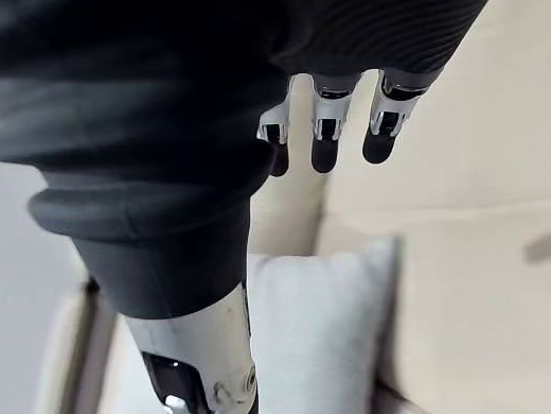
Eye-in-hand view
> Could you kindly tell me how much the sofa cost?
I can't tell that from the photo.
> Please compare the point at [125, 189] and the grey cushion at [316, 379] and say which is nearer to the camera.
The point at [125, 189]
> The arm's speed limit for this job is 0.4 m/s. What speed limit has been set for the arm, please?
0.4 m/s
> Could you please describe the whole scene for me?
A robotic hand with black covering, silvery metal parts and black fingertips is seen close up from its wrist. Behind it is a cream-coloured sofa with a pale blue-grey cushion resting on it.
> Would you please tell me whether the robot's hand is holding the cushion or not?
The hand is not holding the cushion.
